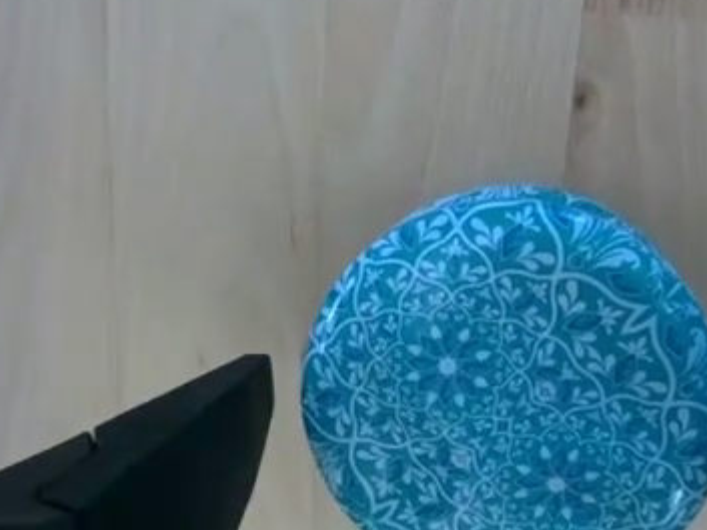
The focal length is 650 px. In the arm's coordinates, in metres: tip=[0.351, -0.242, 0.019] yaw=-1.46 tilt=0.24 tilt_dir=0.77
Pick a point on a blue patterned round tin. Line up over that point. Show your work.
Blue patterned round tin: at (515, 393)
Spot straight below the gripper: (486, 385)
Offset right in the image ≈ 0.005 m
Offset up in the image ≈ 0.003 m
Image right, in the arm's axes = (cos(yaw), sin(yaw)) = (cos(-1.46), sin(-1.46)) = (0.111, -0.994)
Image up, in the arm's axes = (-sin(yaw), cos(yaw)) = (0.994, 0.111)
Move = offset right × image right + offset up × image up = 0.005 × (0.111, -0.994) + 0.003 × (0.994, 0.111) = (0.004, -0.005) m
Target = tip + move = (0.351, -0.242) + (0.004, -0.005) = (0.355, -0.247) m
Distance to move = √(0.004² + (-0.005)²) = 0.006 m
Lined up before the move (within 0.02 m)? 0.006 < 0.02, so yes
